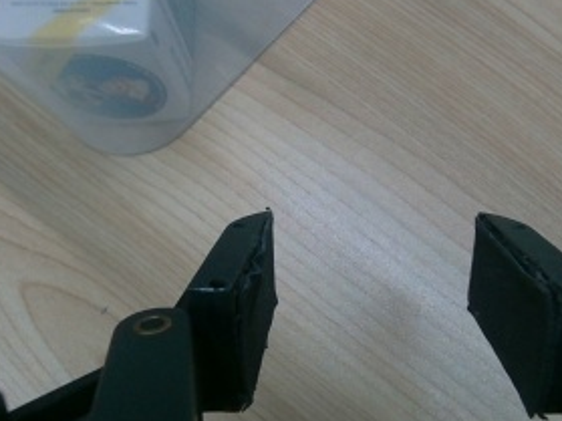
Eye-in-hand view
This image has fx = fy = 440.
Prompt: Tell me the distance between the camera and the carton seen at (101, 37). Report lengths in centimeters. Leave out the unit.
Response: 13.3

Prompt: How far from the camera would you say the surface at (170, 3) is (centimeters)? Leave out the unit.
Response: 15.0

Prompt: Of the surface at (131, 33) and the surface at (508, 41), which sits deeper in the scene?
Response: surface at (508, 41)

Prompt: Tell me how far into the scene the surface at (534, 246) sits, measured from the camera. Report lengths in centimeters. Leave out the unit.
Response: 7.9

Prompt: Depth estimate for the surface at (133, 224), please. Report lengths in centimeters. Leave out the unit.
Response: 16.6

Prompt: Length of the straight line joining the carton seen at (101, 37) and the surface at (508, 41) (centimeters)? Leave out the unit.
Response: 15.5

